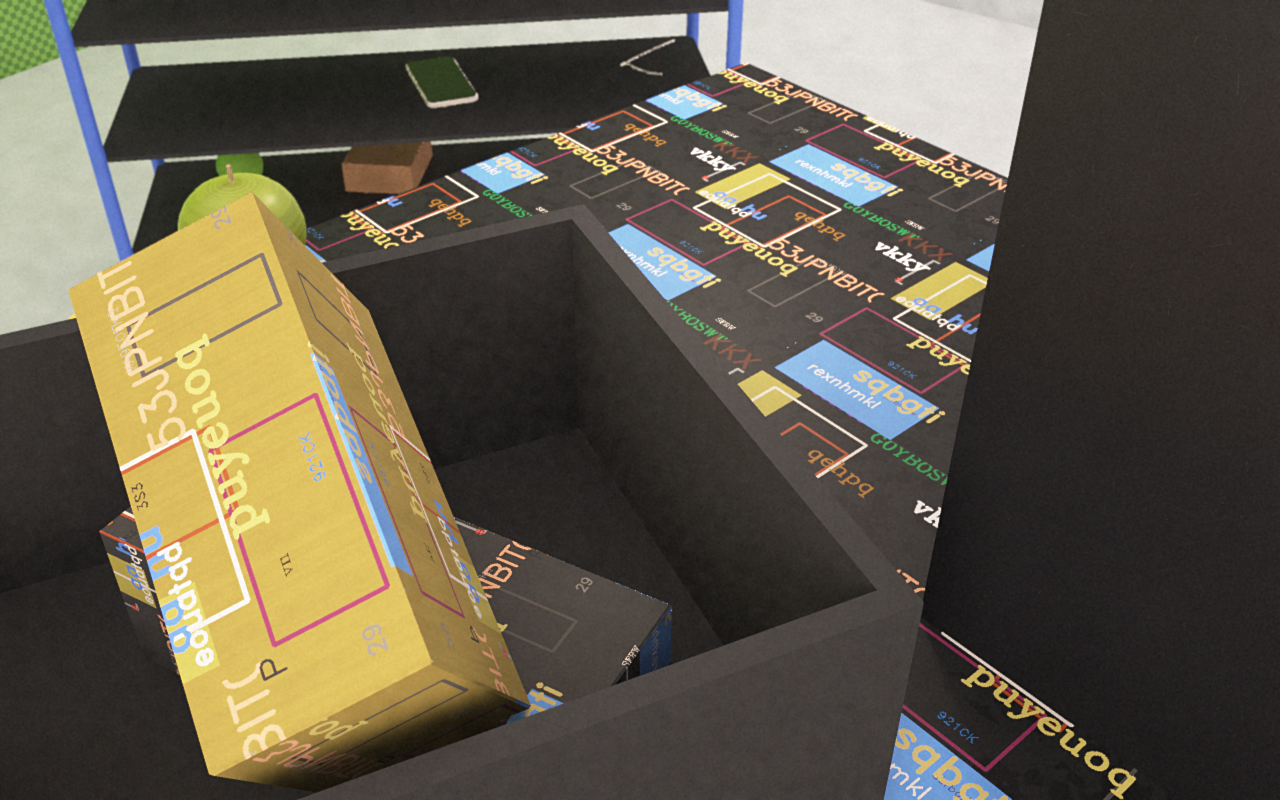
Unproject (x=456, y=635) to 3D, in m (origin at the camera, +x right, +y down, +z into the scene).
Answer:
(-0.052, 0.067, 0.363)

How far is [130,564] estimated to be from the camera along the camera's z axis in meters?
0.472

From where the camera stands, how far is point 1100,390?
416 mm

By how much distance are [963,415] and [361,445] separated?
0.222 m

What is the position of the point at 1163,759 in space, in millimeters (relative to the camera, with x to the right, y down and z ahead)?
(189, 130, 464)

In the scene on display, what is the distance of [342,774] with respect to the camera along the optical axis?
379 millimetres

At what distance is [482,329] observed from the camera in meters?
0.569

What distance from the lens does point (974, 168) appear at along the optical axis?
0.844 meters

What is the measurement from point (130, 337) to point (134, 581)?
13.4 cm

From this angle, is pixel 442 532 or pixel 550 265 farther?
pixel 550 265

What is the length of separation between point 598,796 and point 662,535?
197mm

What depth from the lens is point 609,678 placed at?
41.6cm

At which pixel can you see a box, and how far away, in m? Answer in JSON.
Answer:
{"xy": [288, 510], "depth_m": 0.351}

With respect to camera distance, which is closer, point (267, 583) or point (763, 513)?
point (267, 583)

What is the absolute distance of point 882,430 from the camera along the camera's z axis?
63.1 cm

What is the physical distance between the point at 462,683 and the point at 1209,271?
0.242 metres

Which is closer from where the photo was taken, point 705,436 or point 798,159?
point 705,436

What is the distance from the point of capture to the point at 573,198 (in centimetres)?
81.2
